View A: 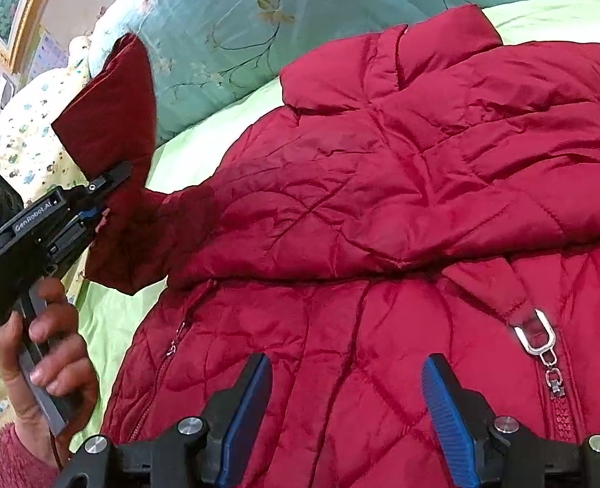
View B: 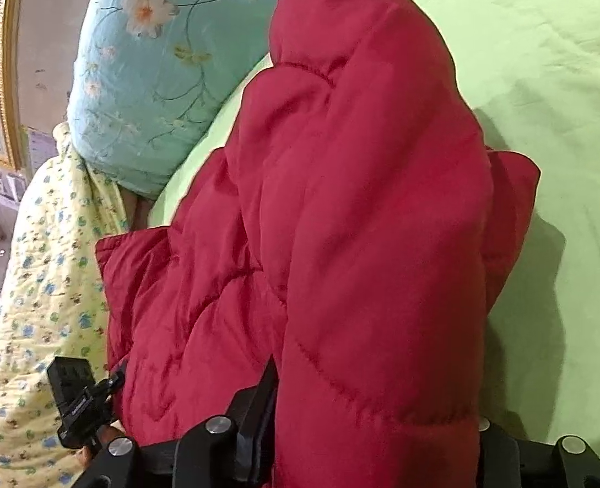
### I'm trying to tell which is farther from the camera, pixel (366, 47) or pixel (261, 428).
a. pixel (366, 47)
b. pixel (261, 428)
a

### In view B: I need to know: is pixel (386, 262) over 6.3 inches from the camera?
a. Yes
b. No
b

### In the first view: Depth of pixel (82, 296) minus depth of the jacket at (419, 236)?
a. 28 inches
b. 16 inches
b

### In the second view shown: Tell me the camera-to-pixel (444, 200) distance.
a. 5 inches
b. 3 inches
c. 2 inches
b

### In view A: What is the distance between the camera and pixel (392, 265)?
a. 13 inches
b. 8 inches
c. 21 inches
b

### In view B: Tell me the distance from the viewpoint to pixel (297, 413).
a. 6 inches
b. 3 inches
b

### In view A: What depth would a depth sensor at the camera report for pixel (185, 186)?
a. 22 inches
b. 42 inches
a

